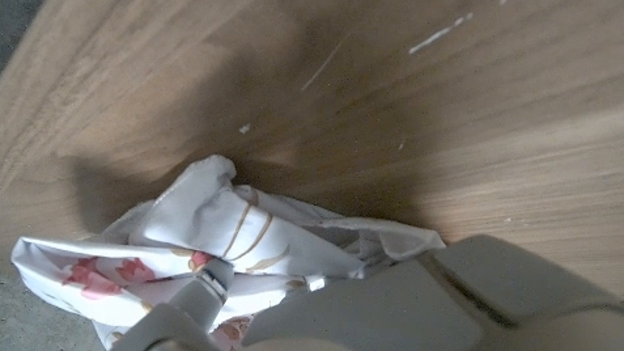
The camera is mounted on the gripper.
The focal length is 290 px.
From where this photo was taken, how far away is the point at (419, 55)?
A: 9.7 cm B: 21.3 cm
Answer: A: 9.7 cm
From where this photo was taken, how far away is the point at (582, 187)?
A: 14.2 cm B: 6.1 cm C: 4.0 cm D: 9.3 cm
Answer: A: 14.2 cm
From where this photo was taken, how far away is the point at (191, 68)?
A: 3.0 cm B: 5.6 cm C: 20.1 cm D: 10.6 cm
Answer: D: 10.6 cm
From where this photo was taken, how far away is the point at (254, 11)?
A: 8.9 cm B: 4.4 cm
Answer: A: 8.9 cm
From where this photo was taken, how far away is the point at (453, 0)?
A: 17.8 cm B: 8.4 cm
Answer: B: 8.4 cm
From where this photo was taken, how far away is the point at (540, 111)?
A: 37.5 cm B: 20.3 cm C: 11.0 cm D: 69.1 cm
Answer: C: 11.0 cm
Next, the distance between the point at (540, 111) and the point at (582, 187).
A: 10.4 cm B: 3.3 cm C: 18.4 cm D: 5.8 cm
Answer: D: 5.8 cm
